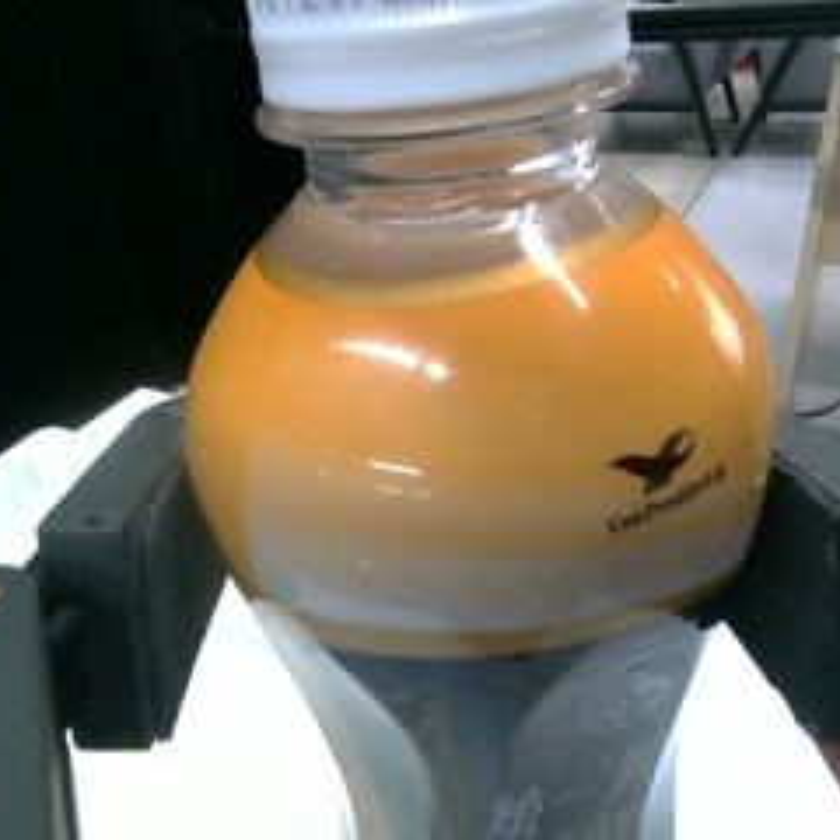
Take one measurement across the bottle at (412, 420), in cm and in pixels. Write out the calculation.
True size ≈ 5.7 cm
Opposite edges: (187, 420), (771, 420)
Apparent size = 771 - 187 = 584 px
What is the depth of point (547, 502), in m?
0.064
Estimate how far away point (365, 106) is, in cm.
6.4
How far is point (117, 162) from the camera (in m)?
1.261
